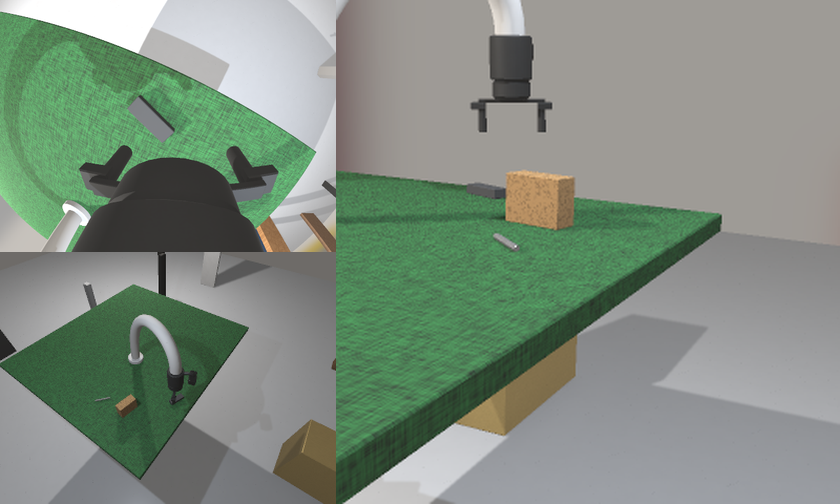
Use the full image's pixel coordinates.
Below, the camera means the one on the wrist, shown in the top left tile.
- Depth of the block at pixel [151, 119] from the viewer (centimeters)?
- 22.1cm
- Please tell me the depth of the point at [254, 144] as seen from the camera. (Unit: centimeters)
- 24.0cm
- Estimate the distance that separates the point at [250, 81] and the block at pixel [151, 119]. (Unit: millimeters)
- 1090mm
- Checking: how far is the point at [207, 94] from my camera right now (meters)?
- 0.220m
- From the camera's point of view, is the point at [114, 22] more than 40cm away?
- yep
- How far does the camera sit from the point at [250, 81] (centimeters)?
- 101.4cm
